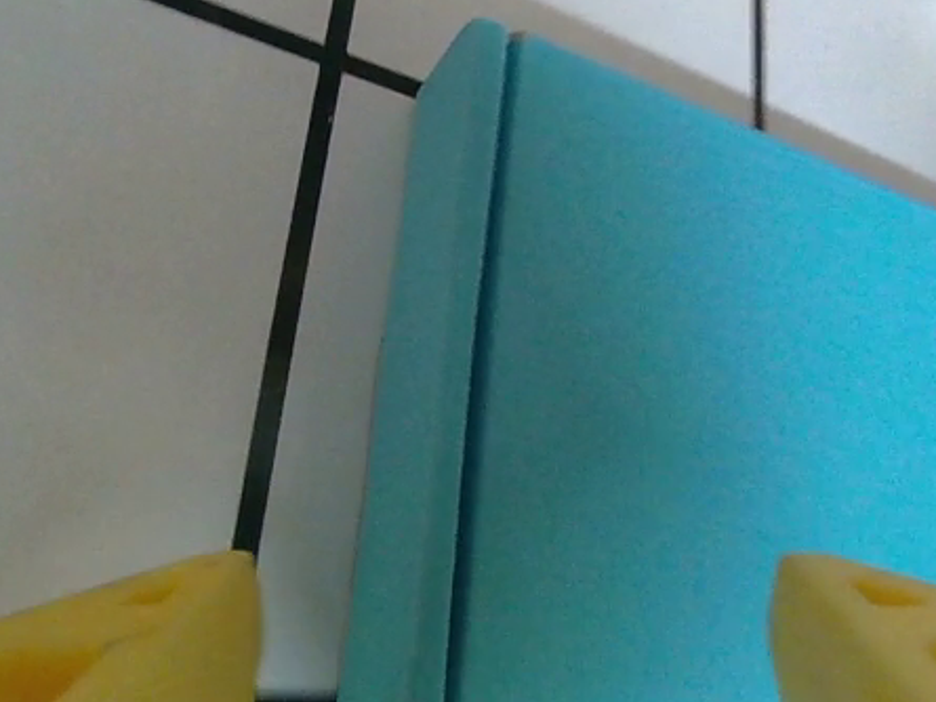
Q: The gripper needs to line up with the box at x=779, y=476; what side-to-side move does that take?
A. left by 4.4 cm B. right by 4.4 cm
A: B
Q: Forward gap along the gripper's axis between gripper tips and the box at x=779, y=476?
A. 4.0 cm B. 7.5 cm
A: A
